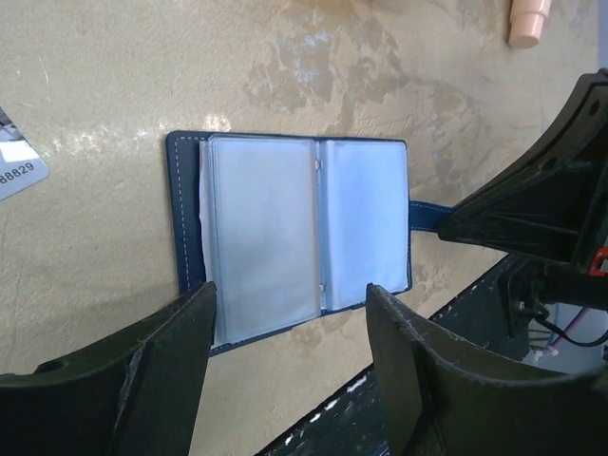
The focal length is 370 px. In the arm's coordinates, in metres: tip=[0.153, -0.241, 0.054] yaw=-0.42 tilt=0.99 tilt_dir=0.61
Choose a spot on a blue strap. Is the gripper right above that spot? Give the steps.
Blue strap: at (425, 216)
Going straight down, the gripper lands at: (248, 280)
Error right in the picture ≈ 0.140 m
Error up in the picture ≈ 0.031 m
Picture right, in the arm's axes = (cos(yaw), sin(yaw)) = (cos(-0.42), sin(-0.42)) = (0.913, -0.408)
Picture up, in the arm's axes = (-sin(yaw), cos(yaw)) = (0.408, 0.913)
Move = error right × picture right + error up × picture up = 0.140 × (0.913, -0.408) + 0.031 × (0.408, 0.913) = (0.140, -0.029) m
Target = tip + move = (0.153, -0.241) + (0.140, -0.029) = (0.293, -0.270) m
Distance to move = √(0.140² + (-0.029)²) = 0.143 m
Lined up (within 0.02 m)? 0.143 ≥ 0.02, so no
